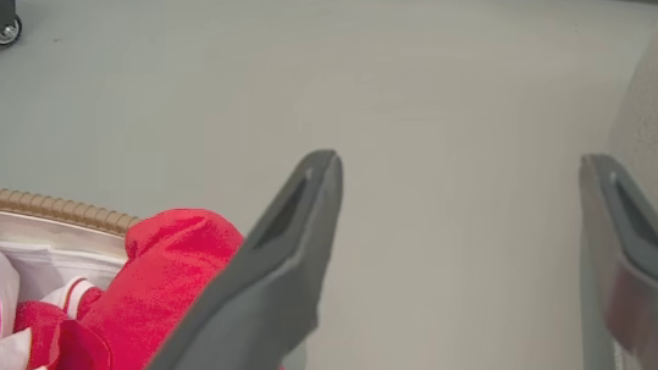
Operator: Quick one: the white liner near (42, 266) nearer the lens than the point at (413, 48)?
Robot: Yes
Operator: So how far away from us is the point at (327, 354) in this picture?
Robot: Approximately 0.439 m
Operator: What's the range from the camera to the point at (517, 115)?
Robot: Approximately 0.522 m
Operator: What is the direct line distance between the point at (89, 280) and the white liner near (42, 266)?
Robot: Approximately 0.032 m
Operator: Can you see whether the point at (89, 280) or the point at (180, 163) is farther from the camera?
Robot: The point at (180, 163)
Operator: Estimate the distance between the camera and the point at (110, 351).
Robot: Approximately 0.317 m
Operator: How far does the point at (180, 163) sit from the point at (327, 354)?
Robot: Approximately 0.213 m
